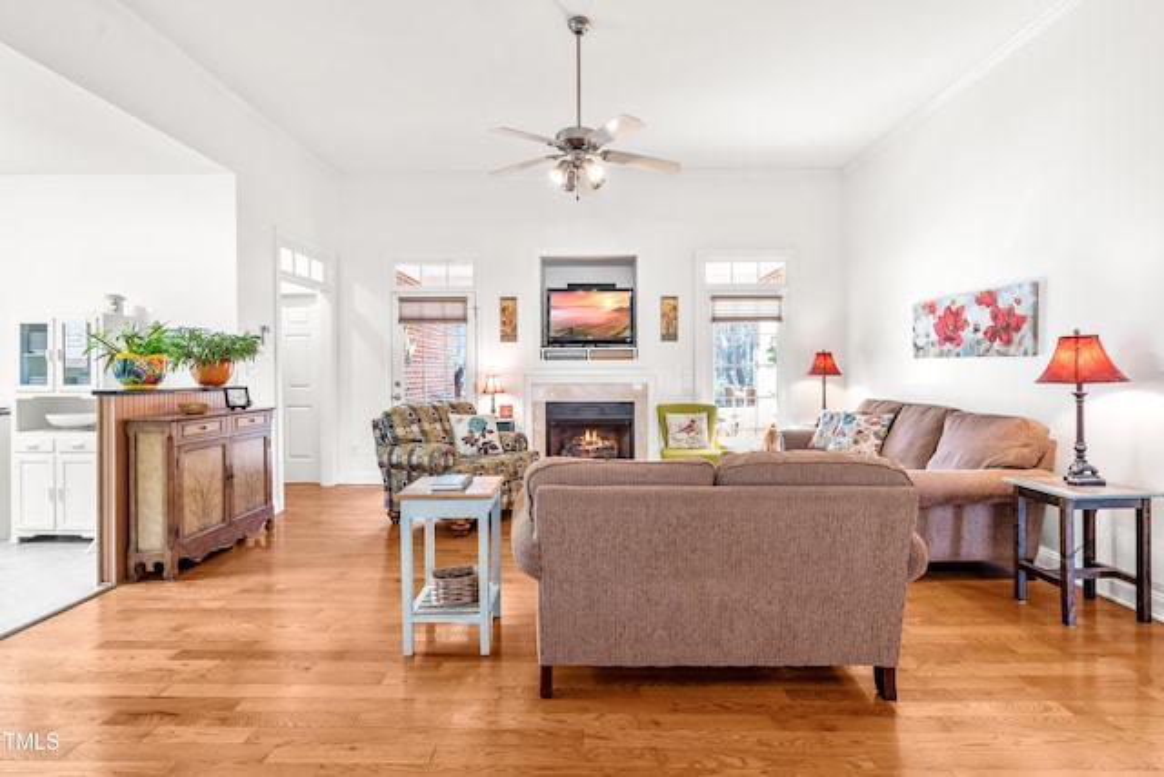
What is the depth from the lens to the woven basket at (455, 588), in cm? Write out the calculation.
Opposite edges: (432, 585), (478, 585)
Physical size parallel to the image plane ≈ 20.3 cm
Size in the image = 478 - 432 = 46 px
Focal length ≈ 650 px
Depth = focal length * physical size / size in the image = 650 * 20.3 / 46 = 286.8 cm
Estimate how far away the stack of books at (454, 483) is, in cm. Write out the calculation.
Opposite edges: (431, 482), (471, 482)
Physical size parallel to the image plane ≈ 18.3 cm
Size in the image = 471 - 431 = 40 px
Depth = focal length * physical size / size in the image = 650 * 18.3 / 40 = 297.4 cm
